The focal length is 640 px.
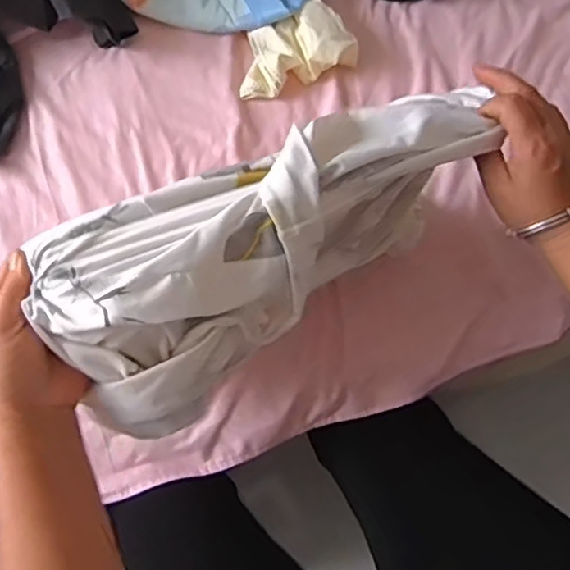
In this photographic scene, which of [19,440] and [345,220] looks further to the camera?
[345,220]

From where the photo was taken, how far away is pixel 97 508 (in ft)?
1.41

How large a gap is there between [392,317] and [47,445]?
0.35m

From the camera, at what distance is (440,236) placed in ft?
2.13

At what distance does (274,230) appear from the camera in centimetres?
42.6

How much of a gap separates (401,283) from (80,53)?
440 millimetres

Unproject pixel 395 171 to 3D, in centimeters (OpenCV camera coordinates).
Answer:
(8.0, -8.3, 46.4)

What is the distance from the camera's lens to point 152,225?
0.43 m

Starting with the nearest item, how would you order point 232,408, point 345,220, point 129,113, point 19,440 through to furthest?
point 19,440, point 345,220, point 232,408, point 129,113

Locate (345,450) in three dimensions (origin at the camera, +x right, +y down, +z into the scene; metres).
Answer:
(0.061, 0.168, 0.674)

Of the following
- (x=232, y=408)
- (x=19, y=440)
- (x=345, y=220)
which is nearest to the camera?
(x=19, y=440)

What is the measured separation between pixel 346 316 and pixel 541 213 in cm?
21.9

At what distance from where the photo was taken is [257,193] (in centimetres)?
42.7

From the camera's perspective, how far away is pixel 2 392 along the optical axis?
399mm

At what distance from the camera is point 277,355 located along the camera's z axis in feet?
2.06

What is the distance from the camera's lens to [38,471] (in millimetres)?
407

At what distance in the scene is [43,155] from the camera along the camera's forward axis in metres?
0.67

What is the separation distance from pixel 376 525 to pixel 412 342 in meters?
0.18

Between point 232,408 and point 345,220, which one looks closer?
point 345,220

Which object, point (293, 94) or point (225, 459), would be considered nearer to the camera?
point (225, 459)

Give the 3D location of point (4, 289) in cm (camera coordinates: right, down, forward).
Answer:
(-18.6, 0.3, 42.0)

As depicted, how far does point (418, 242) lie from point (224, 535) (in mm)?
344

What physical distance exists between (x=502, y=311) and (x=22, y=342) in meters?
0.46
